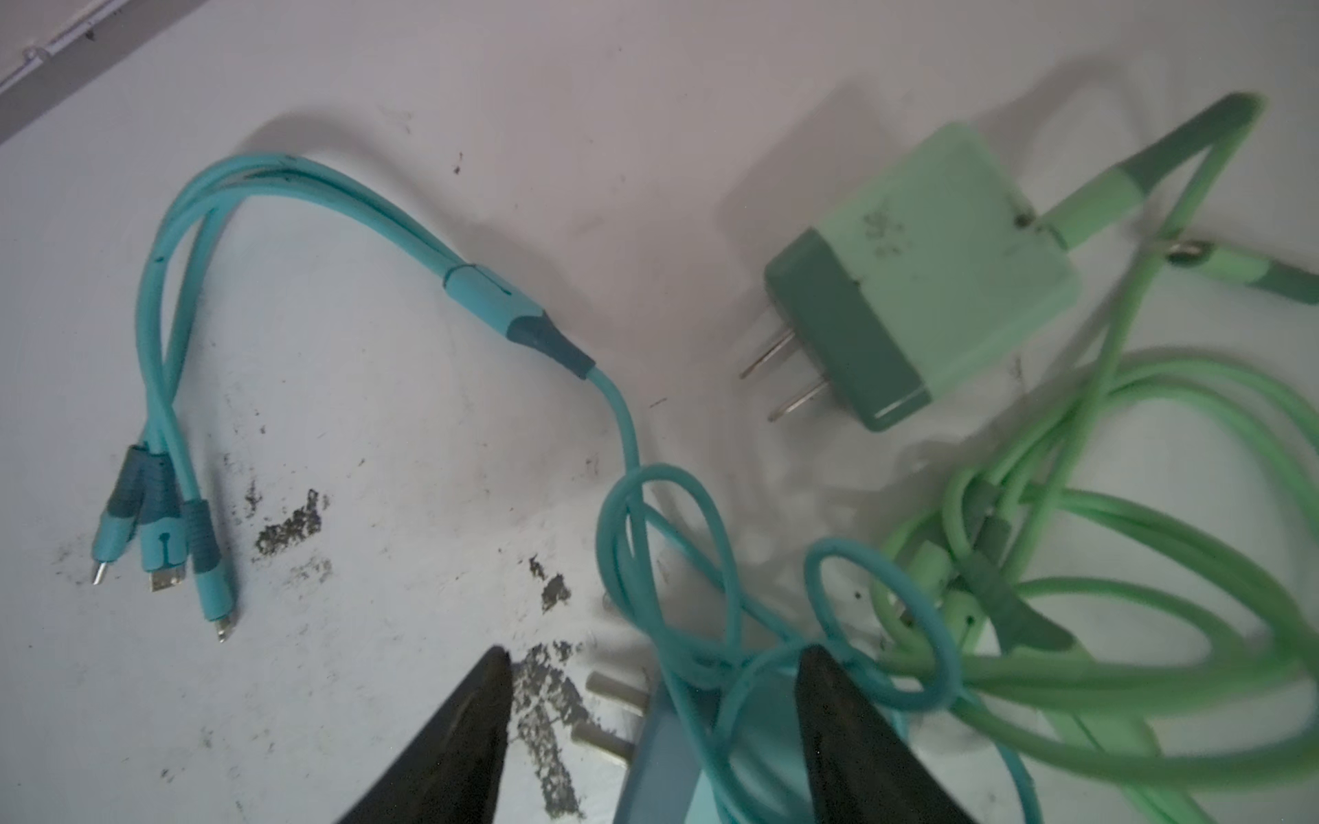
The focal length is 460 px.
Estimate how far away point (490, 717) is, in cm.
8.1
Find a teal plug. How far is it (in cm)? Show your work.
Pixel: (162, 542)
Edge pixels: (153, 453), (168, 586)
Apparent span = √((168 - 153)² + (586 - 453)²) = 134 px
Real span ≈ 4.0 cm
Distance = focal length · real span / apparent span = 460 · 4.0 / 134 = 13.7 cm
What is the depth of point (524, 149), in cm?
12.6
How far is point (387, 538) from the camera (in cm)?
13.3
